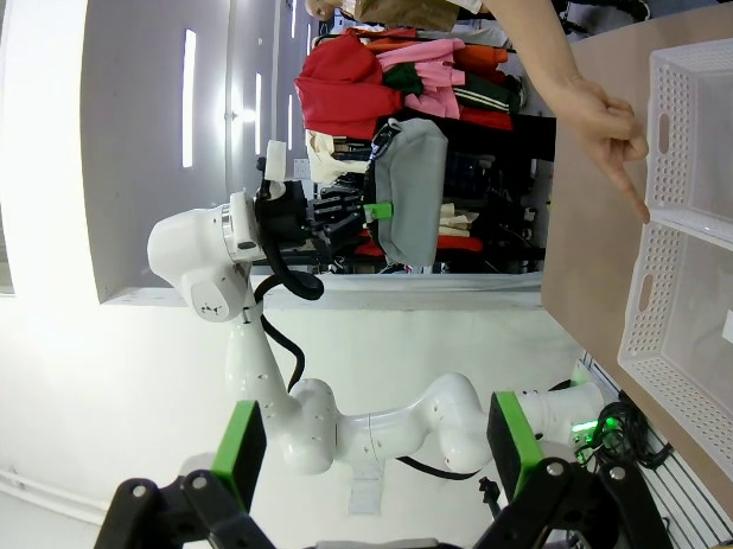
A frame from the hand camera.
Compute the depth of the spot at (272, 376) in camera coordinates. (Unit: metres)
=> 0.70 m
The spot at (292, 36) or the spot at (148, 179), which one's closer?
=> The spot at (148, 179)
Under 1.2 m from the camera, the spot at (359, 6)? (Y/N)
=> N
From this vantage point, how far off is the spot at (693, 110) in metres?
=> 0.41 m
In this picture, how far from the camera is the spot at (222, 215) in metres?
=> 0.57 m
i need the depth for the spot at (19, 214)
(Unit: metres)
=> 1.63 m
